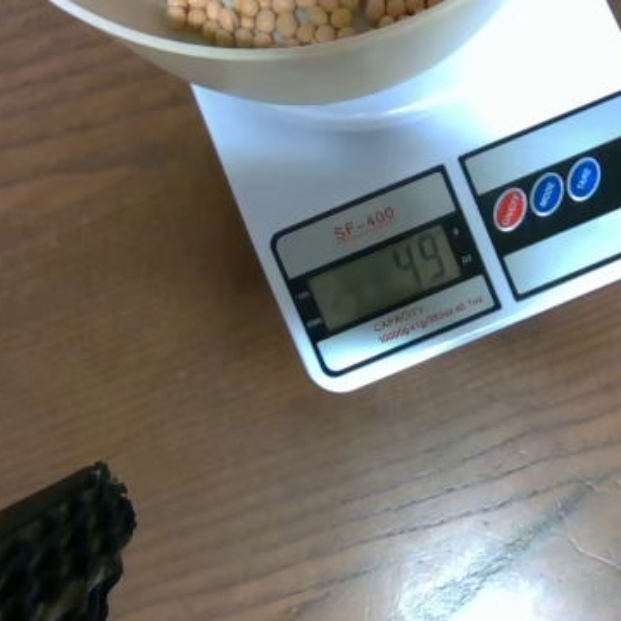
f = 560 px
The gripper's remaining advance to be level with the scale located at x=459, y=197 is 0.125 m.
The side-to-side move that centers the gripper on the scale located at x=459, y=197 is 0.024 m to the right.
